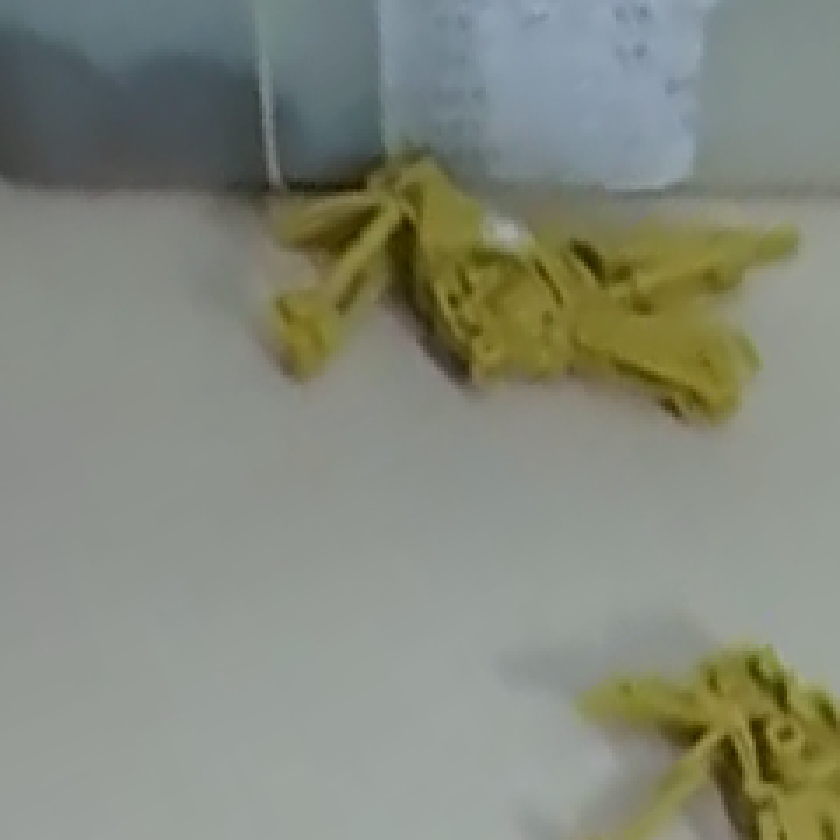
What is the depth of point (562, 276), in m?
0.41
